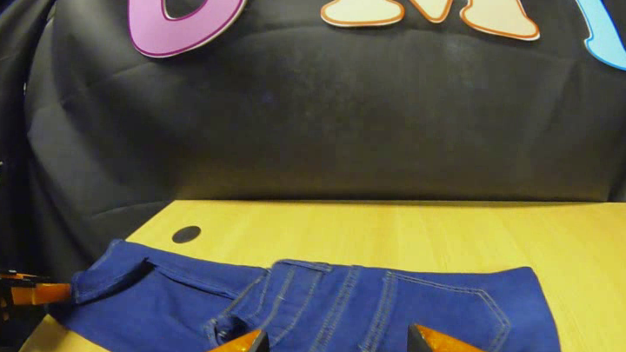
distance from camera to the jeans @ (318, 328) in m? Answer in a sentence.
The jeans @ (318, 328) appears at a camera distance of 0.196 meters.

Depth of point (295, 145) from the viewer in m? Answer in a sentence.
The camera sees point (295, 145) at a depth of 0.460 meters.

What depth would a depth sensor at the camera report for point (469, 223) in m? Answer in a sentence.
Point (469, 223) is at a depth of 0.390 meters.

Find out if point (208, 192) is farther than 0.37 meters from the camera
Yes

Depth check: which is nearer the camera, point (212, 142) or point (381, 282)? Answer in a sentence.
Between point (212, 142) and point (381, 282), the one that comes first in depth is point (381, 282).

Tell me the distance from the viewpoint to point (263, 79). (in m) Answer in a sentence.
In camera coordinates, point (263, 79) has a depth of 0.405 meters.

If you stretched a string from the jeans @ (318, 328) straight to point (295, 145), how long would it be in m? Answer in a sentence.
The real-world distance between the jeans @ (318, 328) and point (295, 145) is approximately 0.331 meters.

